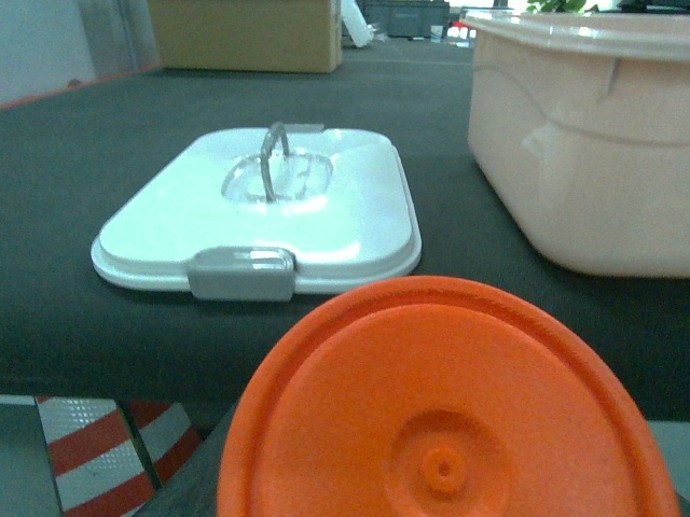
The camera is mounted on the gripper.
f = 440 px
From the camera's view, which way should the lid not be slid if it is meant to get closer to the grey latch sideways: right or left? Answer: Right
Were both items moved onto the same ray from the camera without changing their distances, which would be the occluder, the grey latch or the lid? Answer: The lid
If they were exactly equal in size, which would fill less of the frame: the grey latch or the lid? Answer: The grey latch
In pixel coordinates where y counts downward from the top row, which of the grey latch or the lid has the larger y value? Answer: The lid
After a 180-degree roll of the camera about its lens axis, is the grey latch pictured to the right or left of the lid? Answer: Right
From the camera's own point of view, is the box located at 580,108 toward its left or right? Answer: Right
